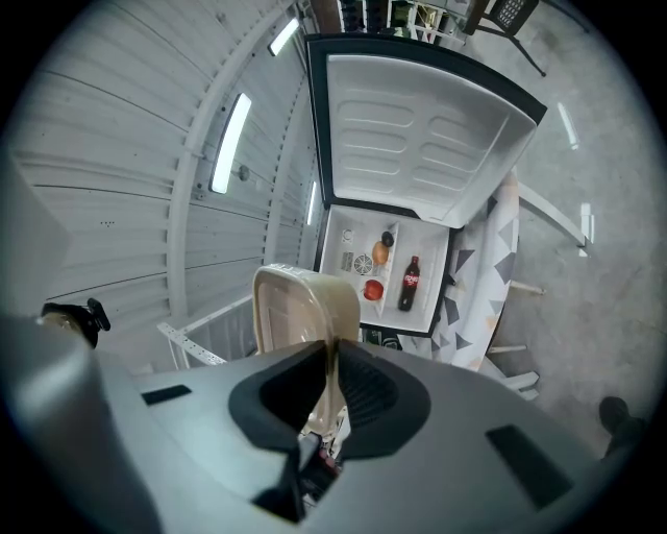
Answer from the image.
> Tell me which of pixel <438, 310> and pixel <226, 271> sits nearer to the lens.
pixel <438, 310>
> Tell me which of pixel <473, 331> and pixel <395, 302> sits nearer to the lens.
pixel <473, 331>
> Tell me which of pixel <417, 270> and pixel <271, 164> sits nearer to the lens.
pixel <417, 270>
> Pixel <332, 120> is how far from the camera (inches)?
10.0
